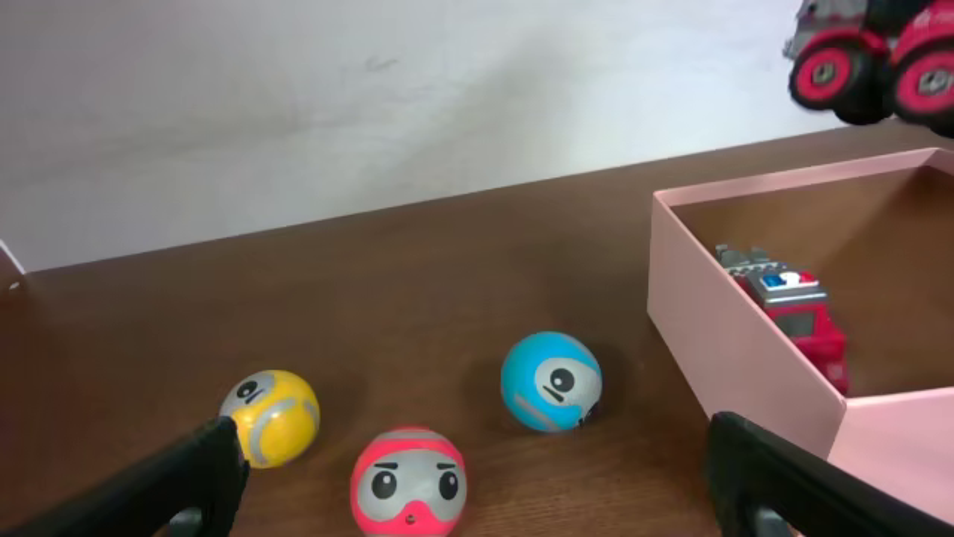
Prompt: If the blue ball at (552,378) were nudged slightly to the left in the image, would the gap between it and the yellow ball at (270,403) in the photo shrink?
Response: yes

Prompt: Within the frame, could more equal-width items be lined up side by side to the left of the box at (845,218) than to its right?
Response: yes

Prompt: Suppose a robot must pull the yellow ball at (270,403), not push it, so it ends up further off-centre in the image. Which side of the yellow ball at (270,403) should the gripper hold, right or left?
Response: left

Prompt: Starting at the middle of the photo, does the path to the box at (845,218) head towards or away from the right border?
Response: towards

